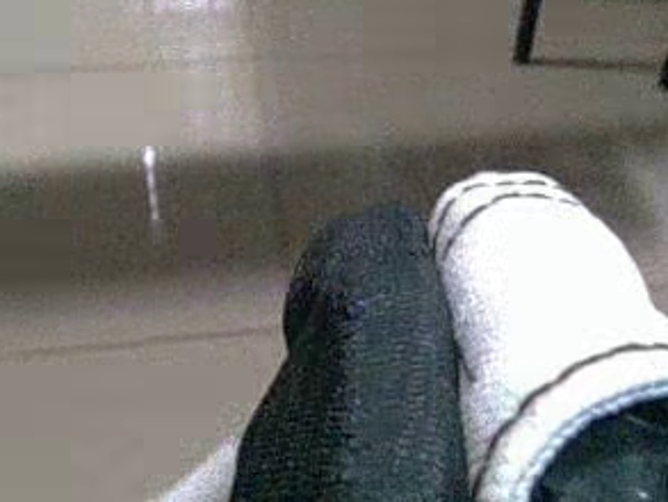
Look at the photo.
the cloth at column 557, row 300 depth: 2.8 inches
the spot at column 516, row 407 distance to camera: 2.4 inches
which nearer the spot at column 509, row 450 vs the spot at column 486, row 263: the spot at column 509, row 450
Euclidean the cloth at column 557, row 300–the spot at column 509, row 450: 0.6 inches
the spot at column 575, row 434 observed depth: 2.4 inches
line length the spot at column 486, row 263 to the spot at column 516, row 407: 0.8 inches
